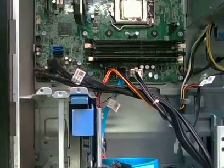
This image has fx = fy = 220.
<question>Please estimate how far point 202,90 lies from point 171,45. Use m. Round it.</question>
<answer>0.10 meters.</answer>
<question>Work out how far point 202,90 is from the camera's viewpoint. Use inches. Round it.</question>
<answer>12 inches.</answer>
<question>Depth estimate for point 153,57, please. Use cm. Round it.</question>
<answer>33 centimeters.</answer>
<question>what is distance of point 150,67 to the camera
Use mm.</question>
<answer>361 millimeters.</answer>
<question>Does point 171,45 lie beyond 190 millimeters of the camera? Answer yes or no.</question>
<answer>Yes.</answer>
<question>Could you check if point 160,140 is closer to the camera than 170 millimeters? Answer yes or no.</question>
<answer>No.</answer>
